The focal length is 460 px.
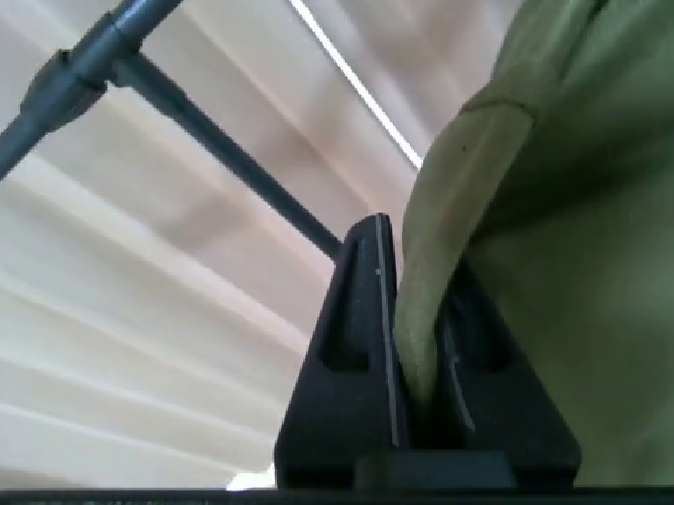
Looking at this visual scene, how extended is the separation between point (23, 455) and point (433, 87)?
115.8cm

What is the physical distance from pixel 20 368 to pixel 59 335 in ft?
0.405

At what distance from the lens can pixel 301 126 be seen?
2.167ft

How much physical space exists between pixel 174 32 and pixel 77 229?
0.350 m

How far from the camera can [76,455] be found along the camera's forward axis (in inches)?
44.04

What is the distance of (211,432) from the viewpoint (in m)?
1.177

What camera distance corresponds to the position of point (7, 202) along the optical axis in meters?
0.670

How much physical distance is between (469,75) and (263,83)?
30.0cm

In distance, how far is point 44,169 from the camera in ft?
2.137

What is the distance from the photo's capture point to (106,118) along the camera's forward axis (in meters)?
0.611

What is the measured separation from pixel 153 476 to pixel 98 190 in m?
0.933

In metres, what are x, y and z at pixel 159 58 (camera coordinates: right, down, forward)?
(-0.214, -0.236, 0.560)

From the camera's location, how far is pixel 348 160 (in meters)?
0.715

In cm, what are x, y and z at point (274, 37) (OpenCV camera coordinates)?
(-8.0, -27.7, 58.7)

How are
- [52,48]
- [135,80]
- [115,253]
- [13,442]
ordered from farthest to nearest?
[13,442], [115,253], [52,48], [135,80]

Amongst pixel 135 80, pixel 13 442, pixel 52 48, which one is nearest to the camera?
pixel 135 80

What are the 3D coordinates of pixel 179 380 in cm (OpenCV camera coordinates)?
(-34.1, 27.7, 100.5)

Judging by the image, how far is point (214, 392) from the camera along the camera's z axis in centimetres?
105.8

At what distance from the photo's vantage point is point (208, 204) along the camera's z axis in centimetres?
72.6

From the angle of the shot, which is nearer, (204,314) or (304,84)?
(304,84)

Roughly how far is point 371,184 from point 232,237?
0.249 metres

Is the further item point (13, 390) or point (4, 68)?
point (13, 390)

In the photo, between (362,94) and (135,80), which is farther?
(362,94)
